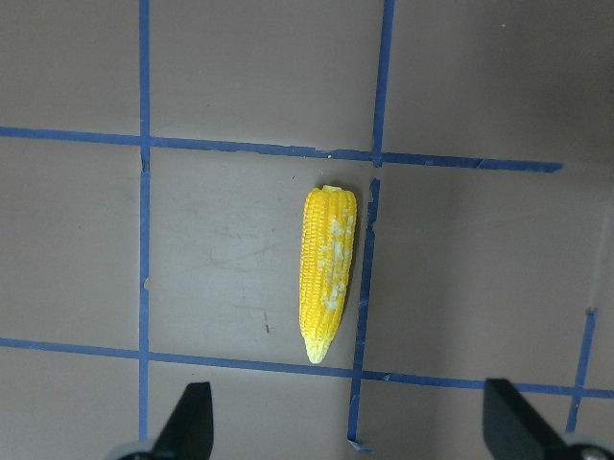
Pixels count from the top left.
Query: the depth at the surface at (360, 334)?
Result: It's about 49.0 centimeters away.
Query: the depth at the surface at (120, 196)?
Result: It's about 47.6 centimeters away.
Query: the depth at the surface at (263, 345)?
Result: It's about 49.8 centimeters away.
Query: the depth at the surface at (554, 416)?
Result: It's about 49.6 centimeters away.
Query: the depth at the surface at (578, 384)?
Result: It's about 48.8 centimeters away.
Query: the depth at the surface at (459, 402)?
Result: It's about 49.8 centimeters away.
